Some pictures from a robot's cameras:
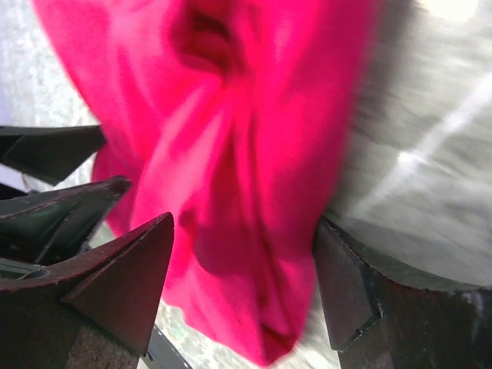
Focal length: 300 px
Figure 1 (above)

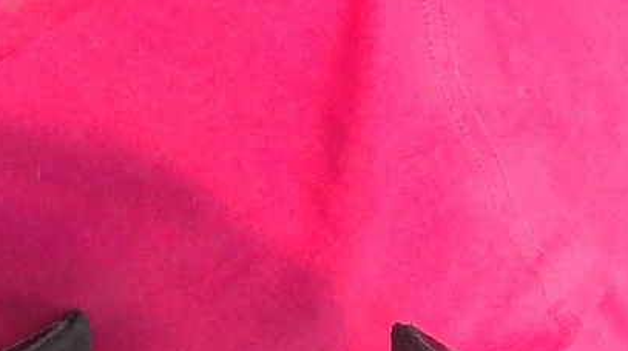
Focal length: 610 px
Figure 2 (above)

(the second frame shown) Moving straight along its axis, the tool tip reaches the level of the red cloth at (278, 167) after 45 millimetres.
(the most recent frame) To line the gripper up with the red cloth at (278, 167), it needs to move 10 millimetres right.
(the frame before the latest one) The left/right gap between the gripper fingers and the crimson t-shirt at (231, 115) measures 4 millimetres left.
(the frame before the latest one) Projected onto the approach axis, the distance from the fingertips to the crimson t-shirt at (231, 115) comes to 22 millimetres.
